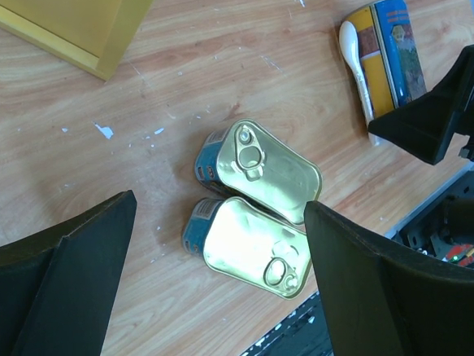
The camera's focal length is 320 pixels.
Which direction, left or right as seen in the image, should the slim can located at [245, 243] be nudged to get it farther from the tall can located at [389, 60]?
left

Should I tell a person facing the camera to turn to their left from the slim can located at [245, 243] to find the tall can located at [389, 60]?
yes

